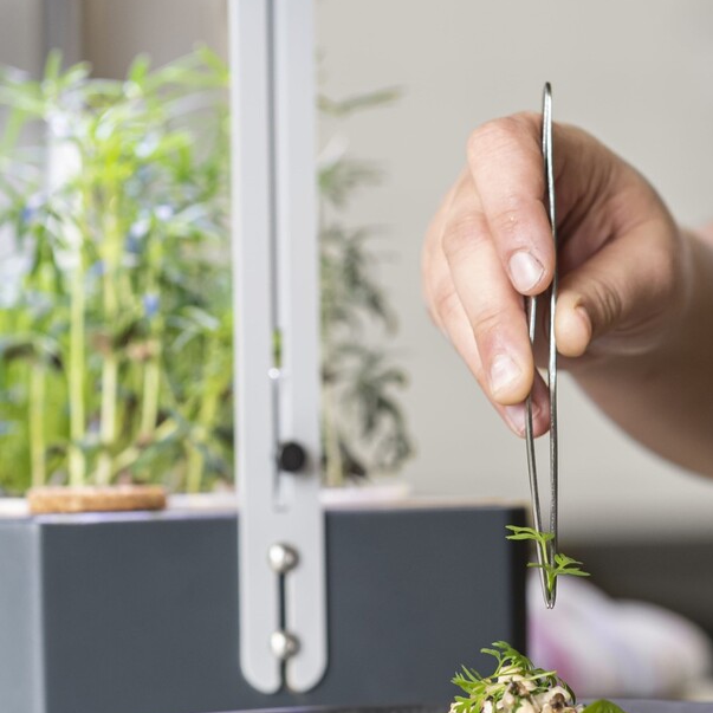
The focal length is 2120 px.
* **further back: the green microgreen sprig at (499, 681) or the surface at (305, 608):** the surface at (305, 608)
* **nearer of the surface at (273, 407) and the metal tweezers at (532, 312):** the metal tweezers at (532, 312)
* **the surface at (174, 577) observed depth:** 82.2cm
* **the surface at (107, 691) distance from lens:** 80.3cm
* **est. distance the green microgreen sprig at (499, 681) to the metal tweezers at (532, 312):** 11.2cm
* **the surface at (305, 608) / the surface at (273, 407) distance:** 8.2cm
* **the surface at (174, 577)–the surface at (107, 691) distance:** 5.1cm
